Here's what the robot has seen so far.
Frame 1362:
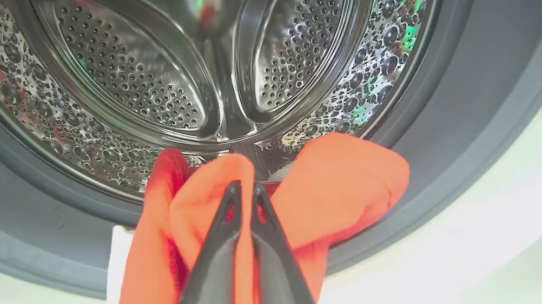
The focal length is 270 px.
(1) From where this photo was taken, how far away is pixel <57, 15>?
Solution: 306 mm
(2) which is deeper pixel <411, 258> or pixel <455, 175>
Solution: pixel <411, 258>
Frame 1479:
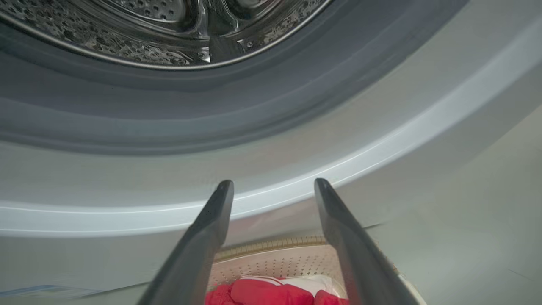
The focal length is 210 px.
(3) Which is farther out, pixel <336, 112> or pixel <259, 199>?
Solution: pixel <259, 199>
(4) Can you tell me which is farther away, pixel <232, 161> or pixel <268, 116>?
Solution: pixel <232, 161>
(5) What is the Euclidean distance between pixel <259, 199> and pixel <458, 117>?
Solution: 145 mm
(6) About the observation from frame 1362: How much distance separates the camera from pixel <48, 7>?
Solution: 295 mm
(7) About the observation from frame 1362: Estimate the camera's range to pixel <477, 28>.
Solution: 125 mm
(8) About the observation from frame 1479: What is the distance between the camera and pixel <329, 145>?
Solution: 144 mm
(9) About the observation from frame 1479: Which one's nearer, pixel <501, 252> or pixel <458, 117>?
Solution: pixel <458, 117>
